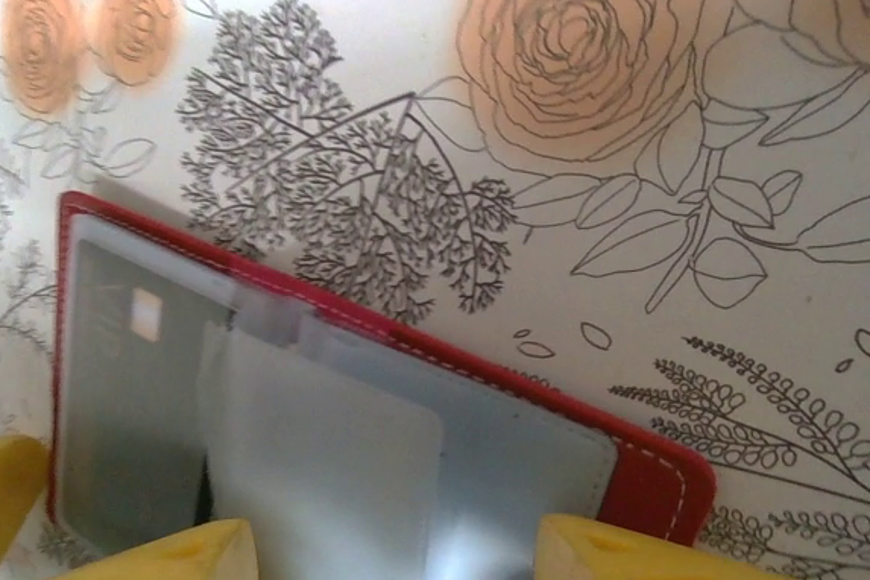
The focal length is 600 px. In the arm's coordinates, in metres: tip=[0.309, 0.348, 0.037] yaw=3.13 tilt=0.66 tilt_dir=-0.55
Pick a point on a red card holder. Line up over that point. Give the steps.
Red card holder: at (659, 494)
Where the gripper would land: (440, 509)
Error right in the image ≈ 0.036 m
Error up in the image ≈ 0.008 m
Image right, in the arm's axes = (cos(yaw), sin(yaw)) = (cos(3.13), sin(3.13)) = (-1.000, 0.012)
Image up, in the arm's axes = (-sin(yaw), cos(yaw)) = (-0.012, -1.000)
Move = error right × image right + error up × image up = 0.036 × (-1.000, 0.012) + 0.008 × (-0.012, -1.000) = (-0.036, -0.008) m
New position = tip + move = (0.309, 0.348) + (-0.036, -0.008) = (0.273, 0.340) m
Length of the move = √((-0.036)² + (-0.008)²) = 0.037 m
Lined up before moving (within 0.02 m)? 0.037 ≥ 0.02, so no
